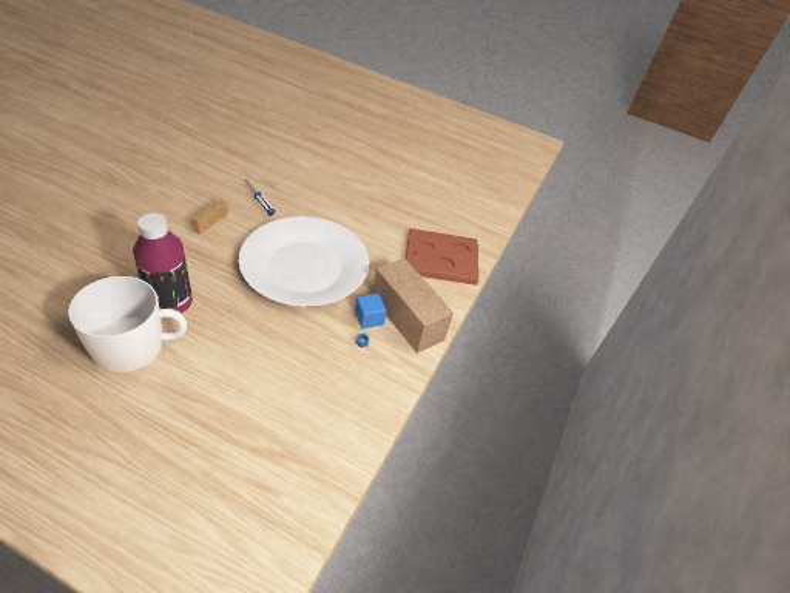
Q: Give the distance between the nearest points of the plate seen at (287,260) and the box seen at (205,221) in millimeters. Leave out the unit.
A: 70
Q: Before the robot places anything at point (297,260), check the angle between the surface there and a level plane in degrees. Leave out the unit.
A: 0
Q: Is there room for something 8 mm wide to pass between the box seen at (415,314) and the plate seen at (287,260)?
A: Yes
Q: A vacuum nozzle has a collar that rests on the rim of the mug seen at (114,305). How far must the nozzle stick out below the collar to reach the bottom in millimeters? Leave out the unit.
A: 66
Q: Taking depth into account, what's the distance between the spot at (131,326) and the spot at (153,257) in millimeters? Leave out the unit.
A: 104
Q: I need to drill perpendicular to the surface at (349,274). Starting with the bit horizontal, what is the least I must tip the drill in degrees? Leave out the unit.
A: 66
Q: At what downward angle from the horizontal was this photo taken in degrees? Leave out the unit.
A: 47
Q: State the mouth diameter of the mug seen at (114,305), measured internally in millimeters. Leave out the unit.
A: 87
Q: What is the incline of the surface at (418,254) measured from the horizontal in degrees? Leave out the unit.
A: 3
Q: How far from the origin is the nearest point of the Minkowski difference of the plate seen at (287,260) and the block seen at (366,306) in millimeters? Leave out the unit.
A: 15
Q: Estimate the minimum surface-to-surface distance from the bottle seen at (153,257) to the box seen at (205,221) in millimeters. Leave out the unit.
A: 103
